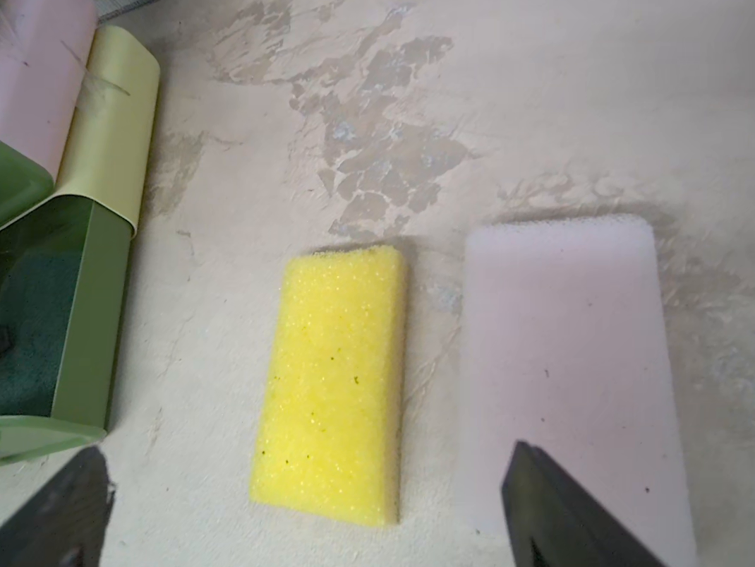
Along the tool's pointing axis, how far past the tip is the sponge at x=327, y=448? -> 8.7 centimetres
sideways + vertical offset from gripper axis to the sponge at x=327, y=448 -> right: 0.8 centimetres and down: 9.9 centimetres
